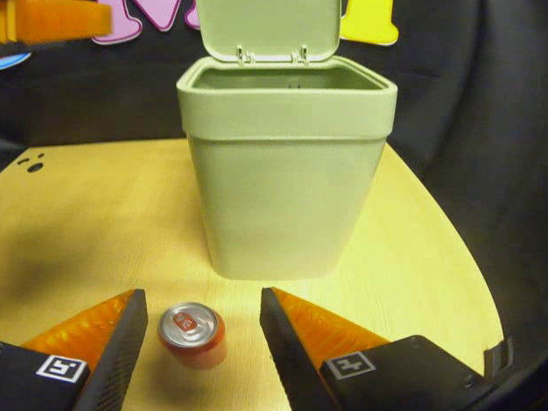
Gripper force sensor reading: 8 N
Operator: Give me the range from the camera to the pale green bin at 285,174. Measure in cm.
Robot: 24.4 cm.
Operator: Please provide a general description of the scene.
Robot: A gripper with orange and black fingers is positioned around a small can on a light-coloured table. Behind the can stands a pale green container with its lid open. A dark backdrop with colourful shapes along its upper part is visible in the background.
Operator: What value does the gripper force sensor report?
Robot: 8 N
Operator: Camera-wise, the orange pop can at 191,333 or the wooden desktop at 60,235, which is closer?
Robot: The orange pop can.
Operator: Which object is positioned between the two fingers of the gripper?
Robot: A small red can with a silver top is positioned between the gripper's fingers.
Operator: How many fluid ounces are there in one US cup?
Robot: There are eight US fluid ounces in one US cup.
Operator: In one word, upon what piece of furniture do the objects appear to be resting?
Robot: Table
